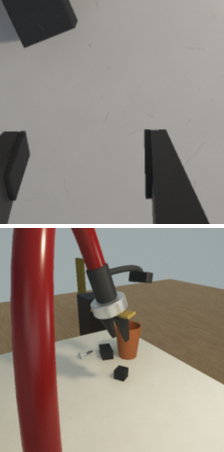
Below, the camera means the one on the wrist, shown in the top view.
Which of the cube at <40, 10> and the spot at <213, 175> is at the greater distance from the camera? spot at <213, 175>
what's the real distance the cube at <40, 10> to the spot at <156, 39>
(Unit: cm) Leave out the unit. 7.9
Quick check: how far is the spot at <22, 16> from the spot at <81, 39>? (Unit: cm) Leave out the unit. 4.8
